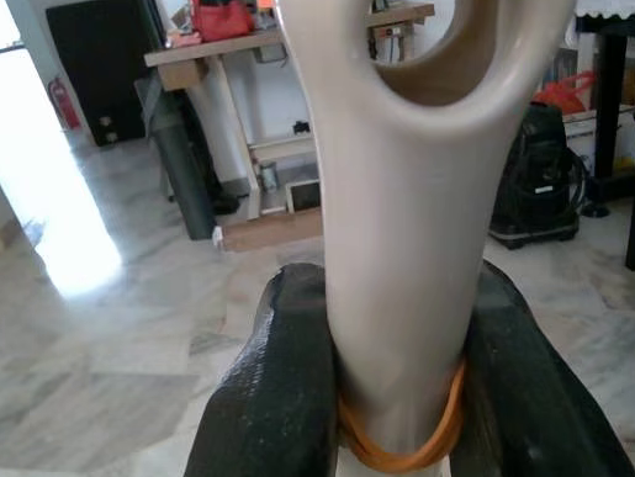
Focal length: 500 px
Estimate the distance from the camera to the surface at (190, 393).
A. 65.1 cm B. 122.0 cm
B.
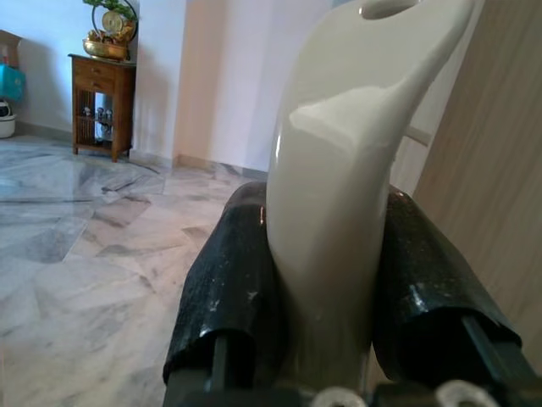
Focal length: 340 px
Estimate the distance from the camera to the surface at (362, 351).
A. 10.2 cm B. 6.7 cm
B.
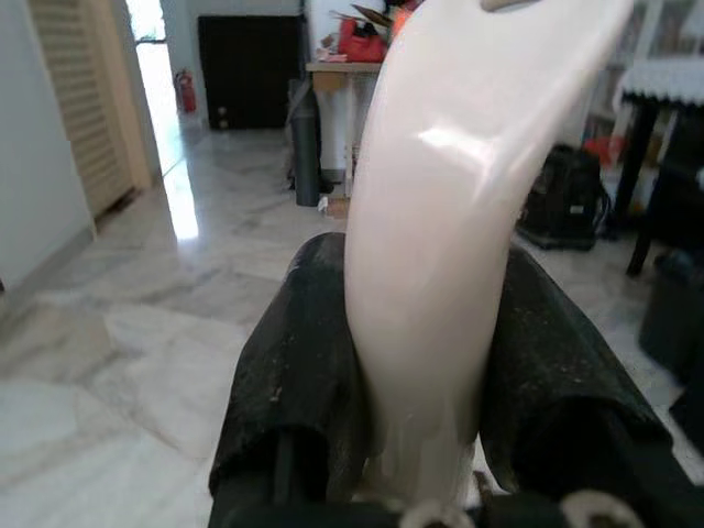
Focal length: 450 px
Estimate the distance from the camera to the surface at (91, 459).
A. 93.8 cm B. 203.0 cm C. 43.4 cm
A.
